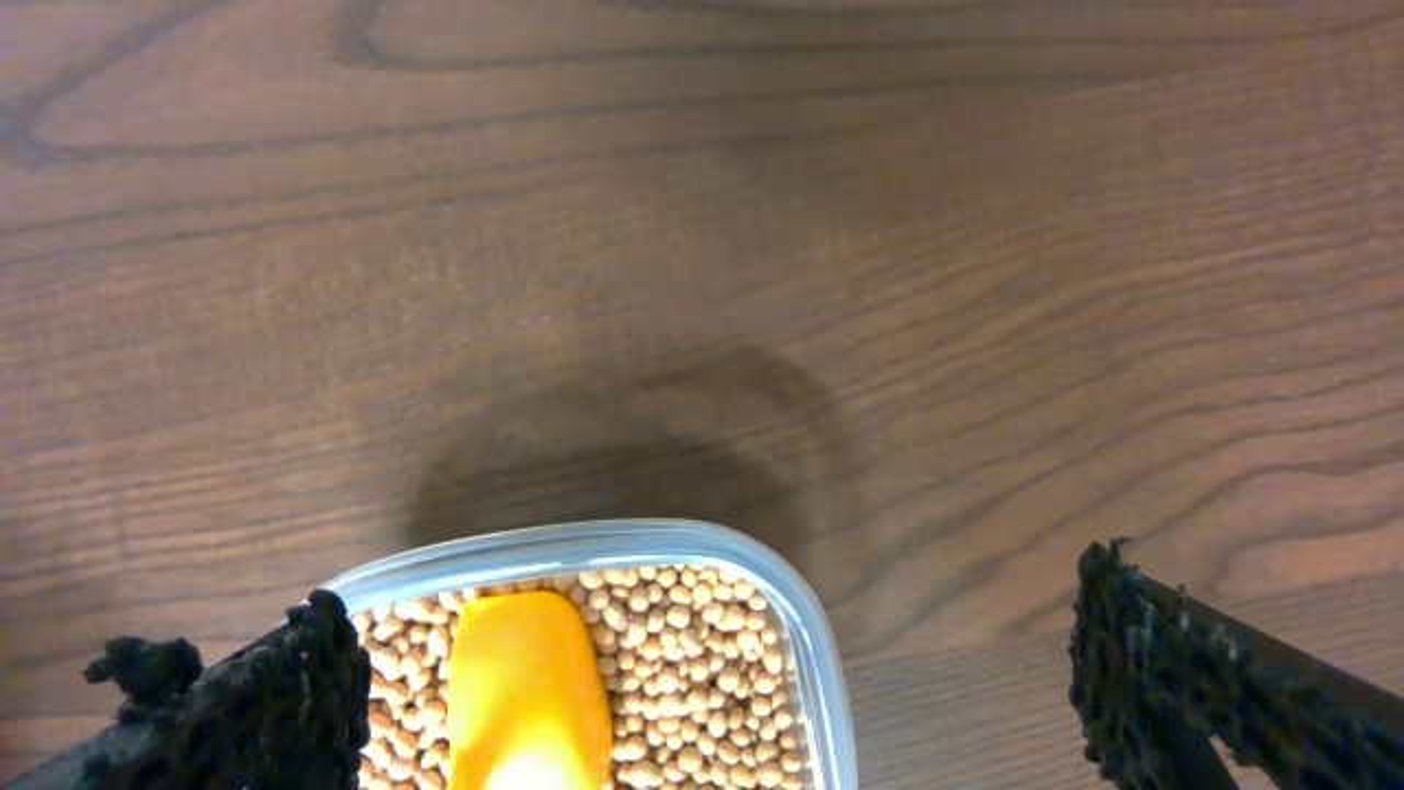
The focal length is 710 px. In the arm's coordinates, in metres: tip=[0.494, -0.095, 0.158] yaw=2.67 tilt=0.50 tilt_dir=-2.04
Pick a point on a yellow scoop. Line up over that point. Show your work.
Yellow scoop: pixel (529, 703)
Where the gripper would land: (696, 546)
Offset right in the picture ≈ -0.042 m
Offset up in the picture ≈ -0.039 m
Picture right, in the arm's axes = (cos(yaw), sin(yaw)) = (cos(2.67), sin(2.67)) = (-0.891, 0.454)
Picture up, in the arm's axes = (-sin(yaw), cos(yaw)) = (-0.454, -0.891)
Move = offset right × picture right + offset up × picture up = -0.042 × (-0.891, 0.454) + (-0.039) × (-0.454, -0.891) = (0.055, 0.016) m
Goal = tip + move = (0.494, -0.095) + (0.055, 0.016) = (0.549, -0.079) m
Distance to move = √(0.055² + 0.016²) = 0.057 m
Already lined up (within 0.02 m)? 0.057 ≥ 0.02, so no
